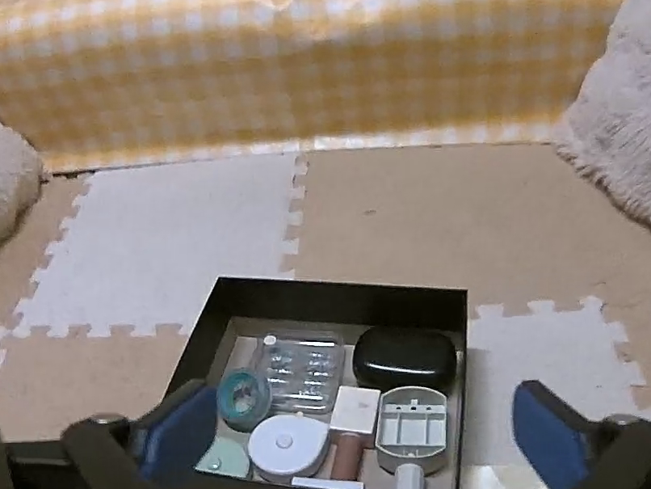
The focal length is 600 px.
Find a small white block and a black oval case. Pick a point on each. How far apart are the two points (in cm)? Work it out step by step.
Small white block: at (357, 408), depth ≈ 41.9 cm
Black oval case: at (406, 355), depth ≈ 44.5 cm
Gap in the image plane ≈ 5.0 cm
Depth gap = 44.5 − 41.9 = 2.6 cm
Total distance = √(gap in the image plane² + depth gap²) = √(5.0² + 2.6²) = 5.6 cm
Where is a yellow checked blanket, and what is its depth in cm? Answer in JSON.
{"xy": [293, 28], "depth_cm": 61.6}
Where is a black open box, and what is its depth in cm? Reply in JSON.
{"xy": [333, 291], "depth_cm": 46.0}
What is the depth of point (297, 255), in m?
0.59
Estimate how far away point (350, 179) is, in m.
0.69
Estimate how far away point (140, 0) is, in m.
0.61
